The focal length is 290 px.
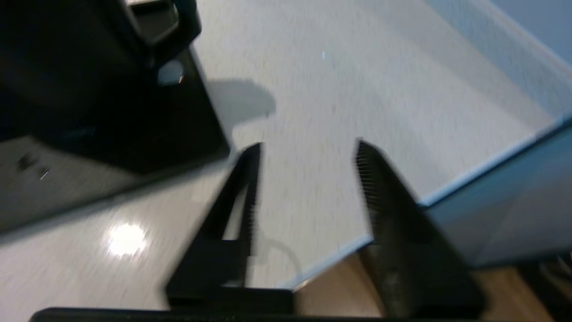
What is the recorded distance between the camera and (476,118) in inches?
13.10

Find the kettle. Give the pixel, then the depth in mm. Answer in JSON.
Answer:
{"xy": [67, 67], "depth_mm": 204}

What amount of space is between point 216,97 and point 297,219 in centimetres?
15.6

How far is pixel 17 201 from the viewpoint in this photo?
231 mm

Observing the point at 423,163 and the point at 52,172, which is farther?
the point at 423,163

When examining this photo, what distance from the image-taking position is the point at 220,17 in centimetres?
37.2

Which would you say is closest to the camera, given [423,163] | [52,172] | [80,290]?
[80,290]

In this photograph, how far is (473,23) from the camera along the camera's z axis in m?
0.395

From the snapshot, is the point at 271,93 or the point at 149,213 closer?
the point at 149,213

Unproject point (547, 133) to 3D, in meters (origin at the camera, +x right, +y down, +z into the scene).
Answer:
(0.307, -0.035, 0.335)

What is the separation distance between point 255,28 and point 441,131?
0.259 meters

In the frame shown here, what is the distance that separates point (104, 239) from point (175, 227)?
0.178 ft

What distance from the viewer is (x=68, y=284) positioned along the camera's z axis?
0.691 ft

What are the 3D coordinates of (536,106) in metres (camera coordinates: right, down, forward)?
(0.303, -0.069, 0.345)

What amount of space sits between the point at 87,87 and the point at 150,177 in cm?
8.5

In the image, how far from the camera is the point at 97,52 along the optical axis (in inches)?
8.34

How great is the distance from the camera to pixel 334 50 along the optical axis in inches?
14.42

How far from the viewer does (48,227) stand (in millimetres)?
225
